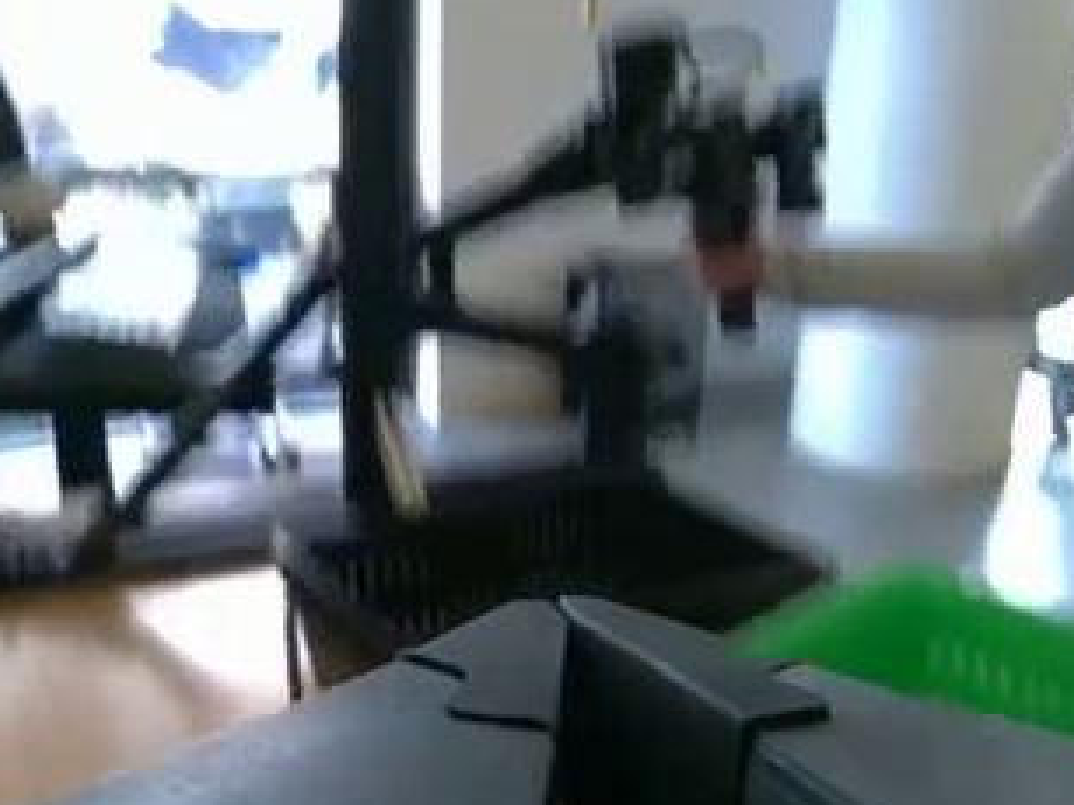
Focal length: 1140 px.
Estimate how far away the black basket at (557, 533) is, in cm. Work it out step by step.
Physical size ≈ 17.6 cm
Opposite edges: (293, 602), (753, 535)
Size in pixels = √((753 − 293)² + (602 − 535)²) = 465 px
Distance from the camera = focal length × physical size / size in pixels = 1140 × 17.6 / 465 = 43.1 cm
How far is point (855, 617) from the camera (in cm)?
34.3
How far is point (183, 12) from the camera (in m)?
2.672
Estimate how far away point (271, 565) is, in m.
0.865
